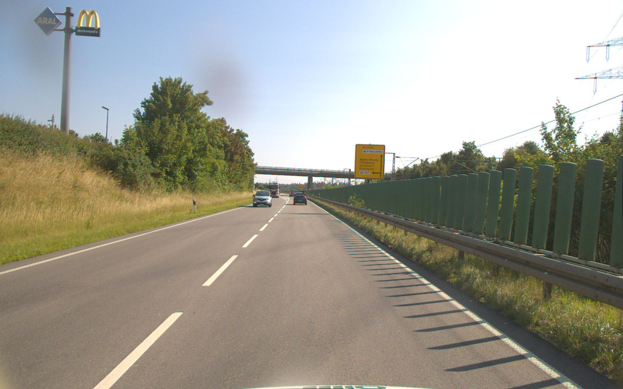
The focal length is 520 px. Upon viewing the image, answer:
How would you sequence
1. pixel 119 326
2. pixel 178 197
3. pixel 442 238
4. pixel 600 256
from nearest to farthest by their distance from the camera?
pixel 119 326
pixel 600 256
pixel 442 238
pixel 178 197

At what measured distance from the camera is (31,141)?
27.0 meters

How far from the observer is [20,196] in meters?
19.2

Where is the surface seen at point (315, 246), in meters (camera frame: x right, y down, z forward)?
(-0.02, 1.49, 14.75)

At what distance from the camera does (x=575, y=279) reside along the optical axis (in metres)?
6.08

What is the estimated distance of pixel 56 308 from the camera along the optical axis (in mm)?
6719

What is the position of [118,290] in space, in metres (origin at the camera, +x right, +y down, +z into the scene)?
(-3.00, 1.44, 7.96)

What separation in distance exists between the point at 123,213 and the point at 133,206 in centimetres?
592

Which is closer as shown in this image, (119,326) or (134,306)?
(119,326)

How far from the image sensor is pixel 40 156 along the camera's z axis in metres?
27.9

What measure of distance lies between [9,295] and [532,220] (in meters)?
7.88

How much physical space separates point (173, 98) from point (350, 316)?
146ft

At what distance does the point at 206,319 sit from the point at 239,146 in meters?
71.8

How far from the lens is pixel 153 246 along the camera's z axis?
1408 centimetres

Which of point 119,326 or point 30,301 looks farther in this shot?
point 30,301

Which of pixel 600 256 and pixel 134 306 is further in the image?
pixel 134 306

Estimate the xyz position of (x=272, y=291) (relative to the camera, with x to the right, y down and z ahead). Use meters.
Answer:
(-0.68, 1.47, 8.05)

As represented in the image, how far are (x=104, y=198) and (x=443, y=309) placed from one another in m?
23.6

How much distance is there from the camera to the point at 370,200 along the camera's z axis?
26.2 m

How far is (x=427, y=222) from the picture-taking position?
14.7 meters

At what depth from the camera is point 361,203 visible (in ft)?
94.0

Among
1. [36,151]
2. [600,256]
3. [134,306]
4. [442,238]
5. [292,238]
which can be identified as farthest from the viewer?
[36,151]

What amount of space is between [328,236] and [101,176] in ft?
62.7
